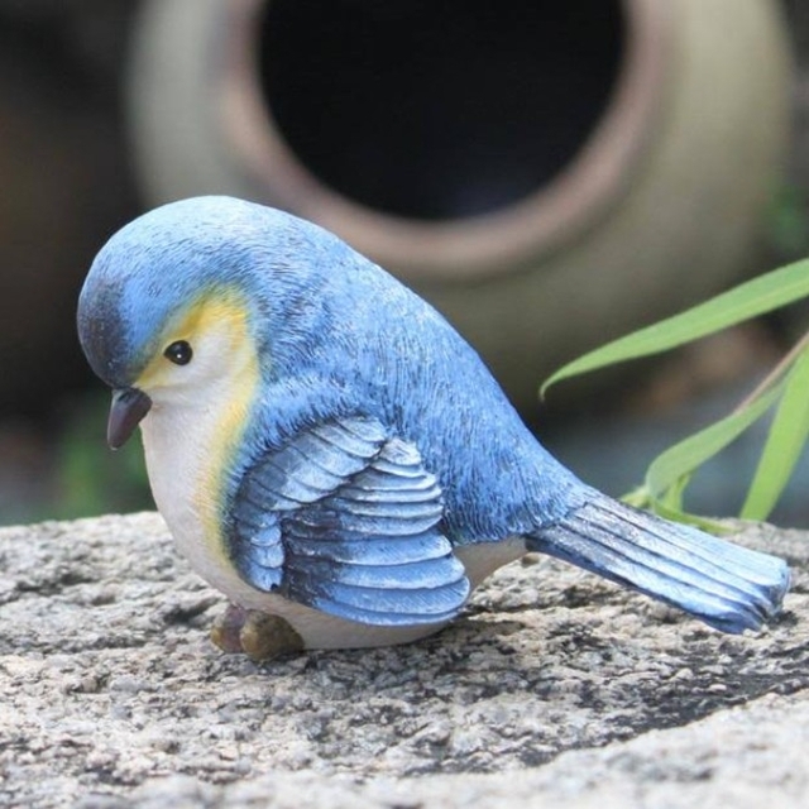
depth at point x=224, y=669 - 54.4 centimetres.
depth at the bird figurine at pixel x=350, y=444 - 50.9 centimetres.
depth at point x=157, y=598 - 59.2 centimetres.
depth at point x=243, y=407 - 51.1 centimetres.
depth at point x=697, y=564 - 51.3 centimetres.
